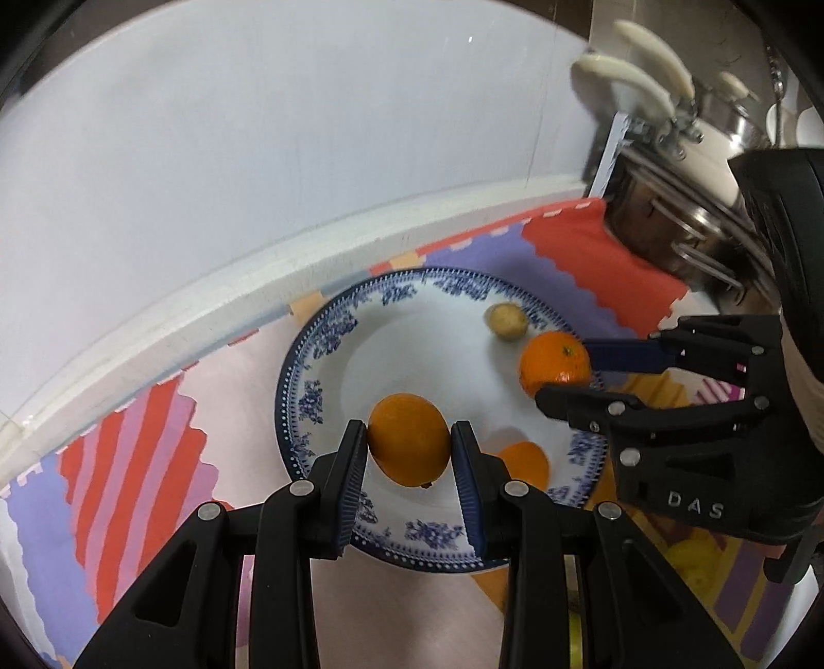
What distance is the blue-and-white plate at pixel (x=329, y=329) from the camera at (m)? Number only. 0.219
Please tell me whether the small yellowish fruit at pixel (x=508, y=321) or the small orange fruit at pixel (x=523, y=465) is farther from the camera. small yellowish fruit
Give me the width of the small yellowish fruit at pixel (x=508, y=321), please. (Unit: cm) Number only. 2.8
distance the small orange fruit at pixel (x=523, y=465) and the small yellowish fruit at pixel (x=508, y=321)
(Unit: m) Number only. 0.104
